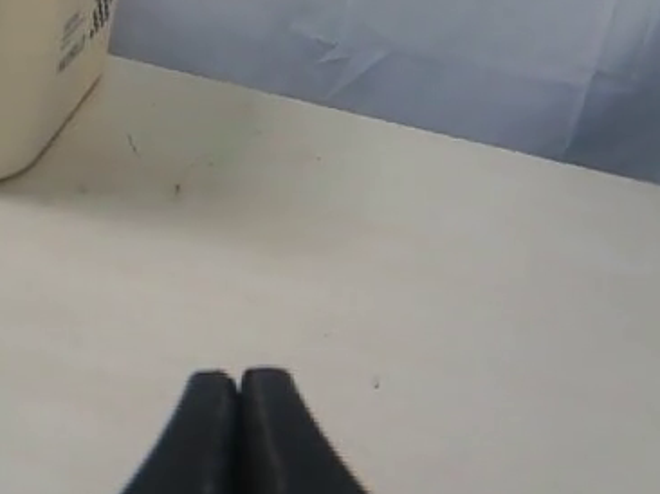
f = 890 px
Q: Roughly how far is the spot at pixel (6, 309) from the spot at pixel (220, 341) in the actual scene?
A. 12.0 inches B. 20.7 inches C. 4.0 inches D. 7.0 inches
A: C.
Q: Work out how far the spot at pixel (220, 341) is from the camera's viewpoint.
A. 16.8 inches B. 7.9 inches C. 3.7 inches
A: A.
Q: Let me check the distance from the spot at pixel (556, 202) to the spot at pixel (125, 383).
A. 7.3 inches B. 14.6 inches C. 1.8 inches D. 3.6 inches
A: B.
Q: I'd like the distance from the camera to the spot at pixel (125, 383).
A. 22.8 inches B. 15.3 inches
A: B.
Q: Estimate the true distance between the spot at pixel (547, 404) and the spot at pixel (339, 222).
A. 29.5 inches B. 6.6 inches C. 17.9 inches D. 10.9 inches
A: B.
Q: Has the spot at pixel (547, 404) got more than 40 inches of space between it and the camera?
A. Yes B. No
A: B.
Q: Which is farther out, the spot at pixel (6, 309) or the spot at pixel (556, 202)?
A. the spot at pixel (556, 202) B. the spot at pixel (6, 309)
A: A.
